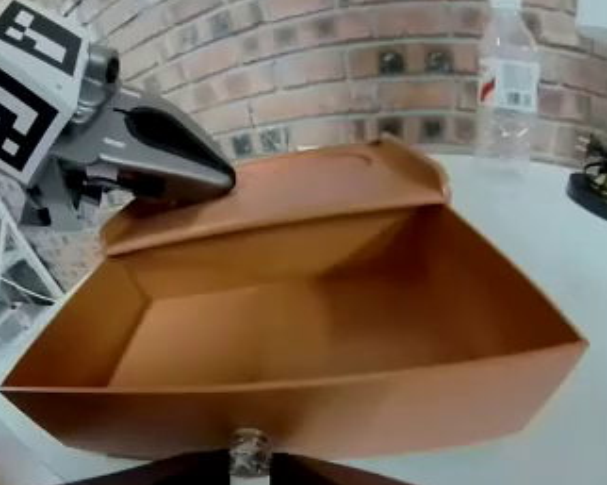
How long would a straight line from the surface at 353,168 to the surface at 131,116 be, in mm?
168
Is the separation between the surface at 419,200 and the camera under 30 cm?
yep
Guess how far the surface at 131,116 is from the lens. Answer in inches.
7.3
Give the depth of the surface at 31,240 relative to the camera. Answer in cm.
95.6
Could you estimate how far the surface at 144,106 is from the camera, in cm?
18.8
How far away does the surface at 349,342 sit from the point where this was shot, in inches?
6.7
